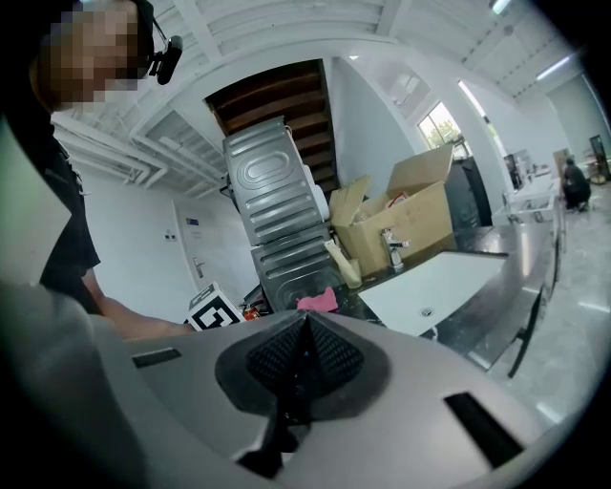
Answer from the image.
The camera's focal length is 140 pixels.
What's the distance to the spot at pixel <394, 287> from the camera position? Approximately 41.0 cm.
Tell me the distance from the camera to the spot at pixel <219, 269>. Approximately 243.4 cm.
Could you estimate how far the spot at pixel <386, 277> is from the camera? Approximately 50.2 cm.
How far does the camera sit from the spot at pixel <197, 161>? Approximately 150.7 cm.
